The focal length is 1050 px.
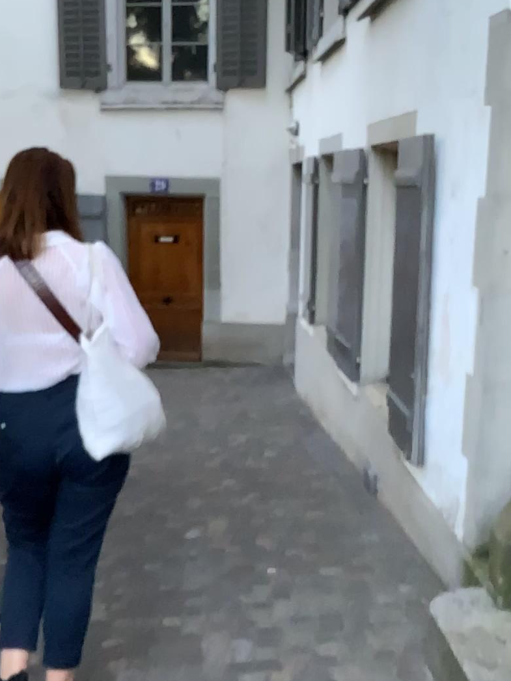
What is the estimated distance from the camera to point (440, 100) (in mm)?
4319

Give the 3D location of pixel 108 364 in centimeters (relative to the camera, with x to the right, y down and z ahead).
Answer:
(-39, 6, 276)

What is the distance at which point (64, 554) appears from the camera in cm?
300

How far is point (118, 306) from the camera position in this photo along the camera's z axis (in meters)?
2.83

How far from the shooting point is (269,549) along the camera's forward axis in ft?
15.6

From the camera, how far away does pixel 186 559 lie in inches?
184

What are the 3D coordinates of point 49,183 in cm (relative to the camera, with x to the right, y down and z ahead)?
(-54, -42, 279)

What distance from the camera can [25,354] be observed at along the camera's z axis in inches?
112

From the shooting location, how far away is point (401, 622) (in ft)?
12.5

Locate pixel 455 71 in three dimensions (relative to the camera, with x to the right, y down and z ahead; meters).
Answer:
(0.77, -1.03, 4.10)

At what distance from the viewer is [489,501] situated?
3.89m

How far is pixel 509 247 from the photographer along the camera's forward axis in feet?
12.7
